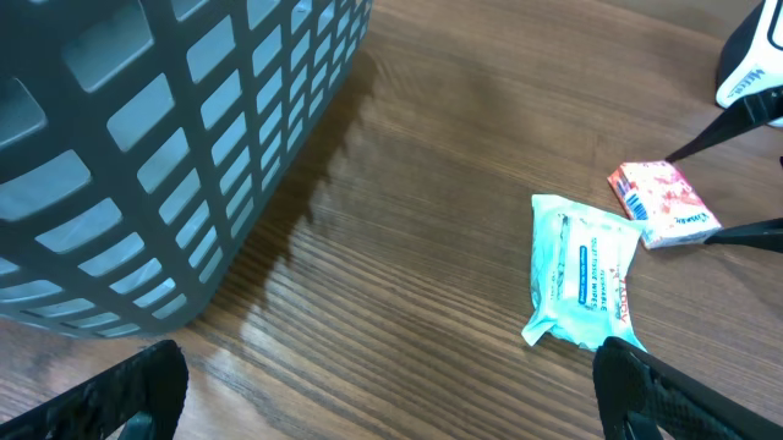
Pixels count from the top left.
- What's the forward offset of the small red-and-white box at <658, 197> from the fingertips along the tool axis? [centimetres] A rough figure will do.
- 22 cm
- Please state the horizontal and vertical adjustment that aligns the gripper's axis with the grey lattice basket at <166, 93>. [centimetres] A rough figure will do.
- 7 cm to the left, 5 cm up
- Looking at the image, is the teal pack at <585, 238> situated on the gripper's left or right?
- right
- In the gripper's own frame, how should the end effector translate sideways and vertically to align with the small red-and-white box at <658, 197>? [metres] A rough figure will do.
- 0.22 m to the right, 0.05 m down
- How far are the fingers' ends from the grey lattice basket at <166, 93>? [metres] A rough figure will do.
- 0.11 m
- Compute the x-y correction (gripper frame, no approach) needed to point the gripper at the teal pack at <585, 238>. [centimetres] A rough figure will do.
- 14 cm to the right, 6 cm down
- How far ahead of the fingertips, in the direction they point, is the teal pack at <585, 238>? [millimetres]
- 174 mm
